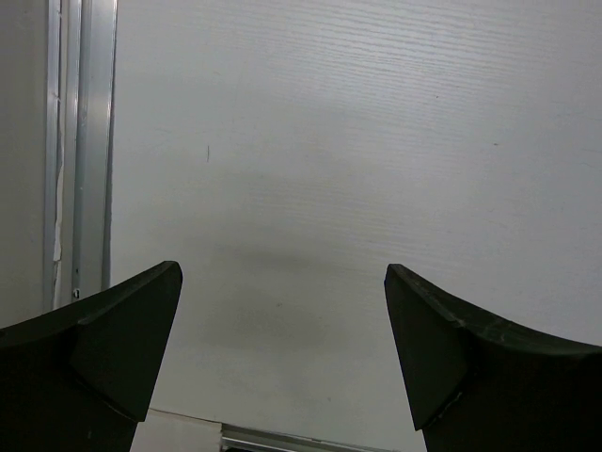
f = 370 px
[INFO] far object the spot at pixel <310, 45> vs the spot at pixel <360, 425>: The spot at pixel <360, 425>
[INFO] closer to camera (the spot at pixel <401, 60> vs the spot at pixel <273, 258>): The spot at pixel <401, 60>
[INFO] the spot at pixel <143, 174> depth: 0.307 m
[INFO] est. distance the spot at pixel <401, 60> to the spot at pixel <360, 425>: 0.320 m
[INFO] depth reading for the spot at pixel <595, 121>: 0.274 m
[INFO] the spot at pixel <564, 129> distance from lens: 0.276 m
